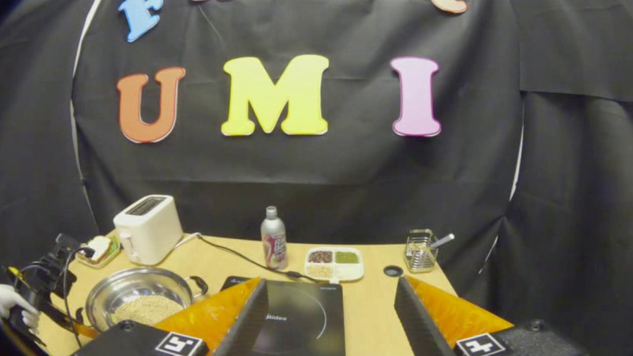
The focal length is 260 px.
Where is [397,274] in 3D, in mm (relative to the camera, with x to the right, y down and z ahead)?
(212, 289, 619)

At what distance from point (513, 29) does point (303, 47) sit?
812 mm

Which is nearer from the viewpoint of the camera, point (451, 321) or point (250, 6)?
point (451, 321)

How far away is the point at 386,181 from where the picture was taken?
2.687 feet

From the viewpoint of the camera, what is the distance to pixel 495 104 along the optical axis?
2.296 ft

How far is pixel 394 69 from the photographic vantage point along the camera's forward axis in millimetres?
726

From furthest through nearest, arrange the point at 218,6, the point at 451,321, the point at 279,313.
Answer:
the point at 218,6 → the point at 279,313 → the point at 451,321

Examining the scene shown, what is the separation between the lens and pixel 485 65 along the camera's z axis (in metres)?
0.672

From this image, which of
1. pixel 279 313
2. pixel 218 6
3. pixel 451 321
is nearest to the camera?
pixel 451 321

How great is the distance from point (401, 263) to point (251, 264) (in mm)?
425

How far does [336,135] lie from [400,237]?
0.463 m

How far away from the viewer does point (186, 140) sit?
31.73 inches

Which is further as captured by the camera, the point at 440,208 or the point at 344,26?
the point at 440,208

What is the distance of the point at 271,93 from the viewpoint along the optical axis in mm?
773

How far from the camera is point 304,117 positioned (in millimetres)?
785

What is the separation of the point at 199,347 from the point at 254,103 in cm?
80.7

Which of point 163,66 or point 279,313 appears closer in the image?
point 279,313

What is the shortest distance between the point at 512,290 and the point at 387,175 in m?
0.721

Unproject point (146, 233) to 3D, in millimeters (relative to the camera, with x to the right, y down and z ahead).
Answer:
(-475, 171, 591)

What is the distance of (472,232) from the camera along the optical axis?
0.838 metres

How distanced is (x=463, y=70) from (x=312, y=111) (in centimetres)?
53.4

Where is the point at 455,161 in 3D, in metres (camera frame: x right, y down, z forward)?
(0.462, -0.064, 0.779)

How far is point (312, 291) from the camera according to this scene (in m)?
0.518
